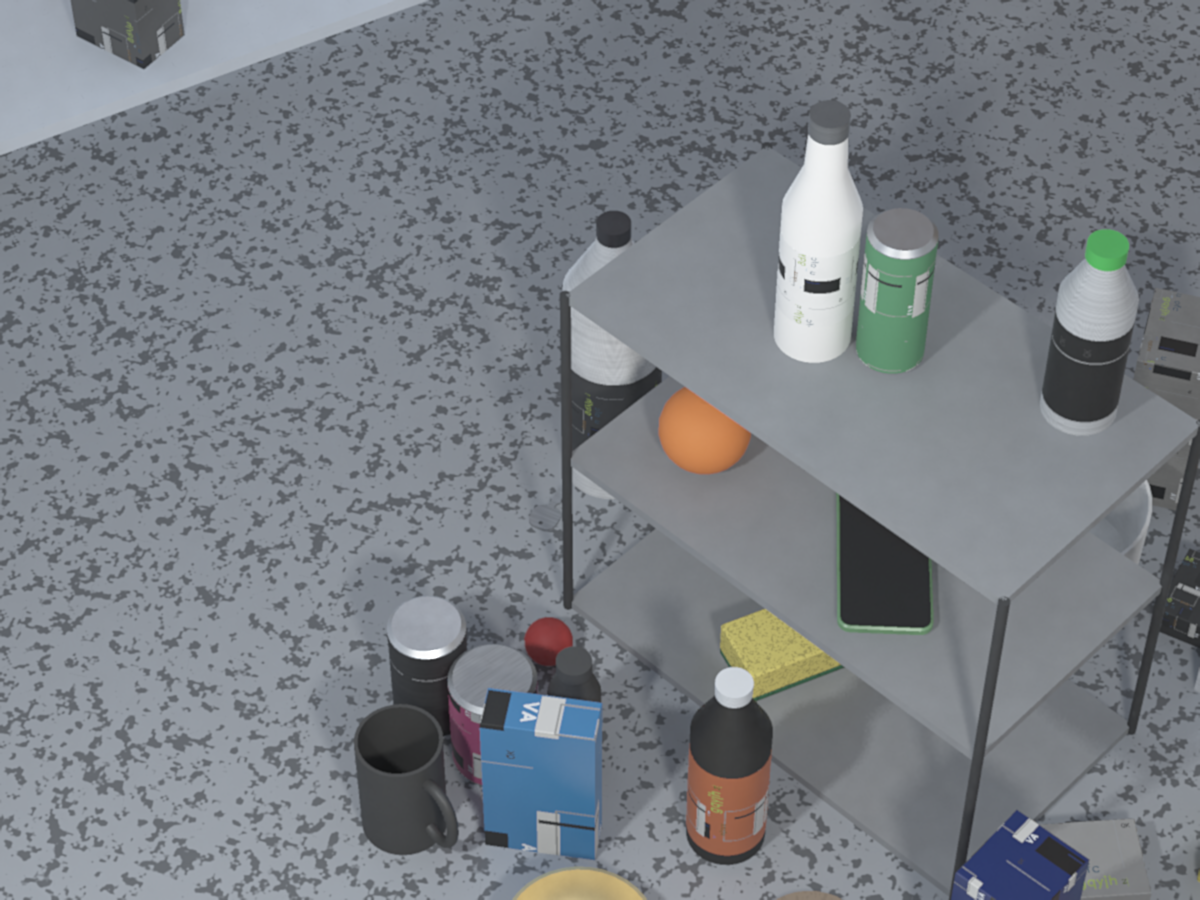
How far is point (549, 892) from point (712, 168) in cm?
89.5

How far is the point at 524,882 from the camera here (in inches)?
96.83

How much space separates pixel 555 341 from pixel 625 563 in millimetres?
289

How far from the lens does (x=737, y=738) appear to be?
2.35 m

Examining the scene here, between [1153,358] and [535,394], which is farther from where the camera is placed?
[535,394]

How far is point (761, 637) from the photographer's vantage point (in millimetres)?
2567

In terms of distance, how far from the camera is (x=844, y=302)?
226.5 cm

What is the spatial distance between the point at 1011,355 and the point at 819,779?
42.9 cm

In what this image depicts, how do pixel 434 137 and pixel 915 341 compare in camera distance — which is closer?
pixel 915 341

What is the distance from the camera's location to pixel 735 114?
307.4cm

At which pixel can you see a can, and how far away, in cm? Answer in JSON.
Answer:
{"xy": [425, 653], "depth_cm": 246.4}

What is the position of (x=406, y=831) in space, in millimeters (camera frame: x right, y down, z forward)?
(-159, 314, 2451)

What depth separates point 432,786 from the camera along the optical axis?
7.885 feet

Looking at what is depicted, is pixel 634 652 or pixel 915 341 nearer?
pixel 915 341

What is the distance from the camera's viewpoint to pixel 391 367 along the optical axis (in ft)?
9.32

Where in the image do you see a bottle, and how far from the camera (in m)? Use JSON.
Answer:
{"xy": [819, 244], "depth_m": 2.208}

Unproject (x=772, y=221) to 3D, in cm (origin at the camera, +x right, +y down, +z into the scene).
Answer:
(13.9, -18.4, 240.6)

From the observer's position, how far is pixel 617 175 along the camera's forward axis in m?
3.01

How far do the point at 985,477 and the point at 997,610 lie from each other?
12.0 cm
